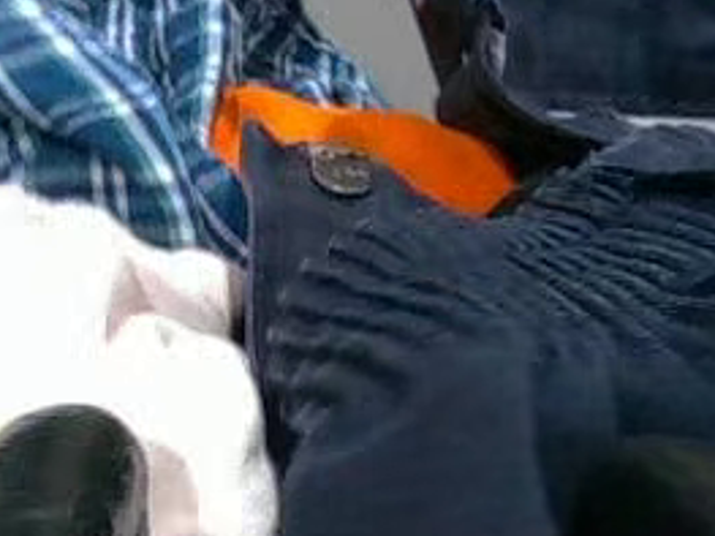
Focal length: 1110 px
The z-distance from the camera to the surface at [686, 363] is 4.8 inches.
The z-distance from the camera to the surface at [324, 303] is 5.2 inches.
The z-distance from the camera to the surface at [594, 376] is 4.5 inches.
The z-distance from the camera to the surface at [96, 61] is 7.1 inches.
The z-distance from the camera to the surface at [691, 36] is 10.7 inches.
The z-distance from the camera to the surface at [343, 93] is 11.5 inches.
